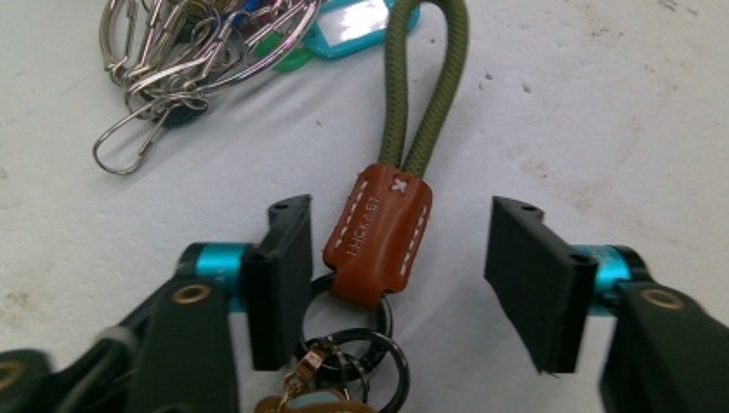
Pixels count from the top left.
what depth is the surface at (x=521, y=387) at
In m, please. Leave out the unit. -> 0.101
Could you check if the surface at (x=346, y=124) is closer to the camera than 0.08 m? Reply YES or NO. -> NO
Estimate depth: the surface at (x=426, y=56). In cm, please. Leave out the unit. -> 14.0
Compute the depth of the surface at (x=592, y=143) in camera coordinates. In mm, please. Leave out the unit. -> 127
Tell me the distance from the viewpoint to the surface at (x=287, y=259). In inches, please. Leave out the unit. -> 2.8
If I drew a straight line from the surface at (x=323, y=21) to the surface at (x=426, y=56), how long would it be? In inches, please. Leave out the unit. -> 1.6
